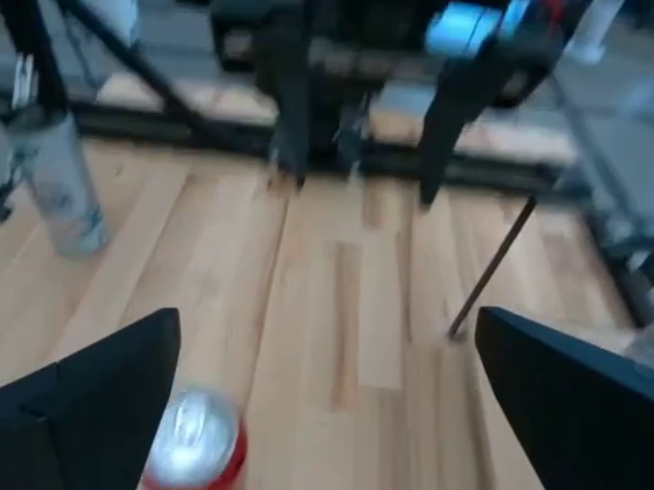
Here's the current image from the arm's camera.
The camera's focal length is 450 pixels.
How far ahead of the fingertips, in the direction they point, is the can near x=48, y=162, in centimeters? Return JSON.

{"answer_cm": 29.0}

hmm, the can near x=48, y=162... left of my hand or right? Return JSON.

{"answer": "left"}

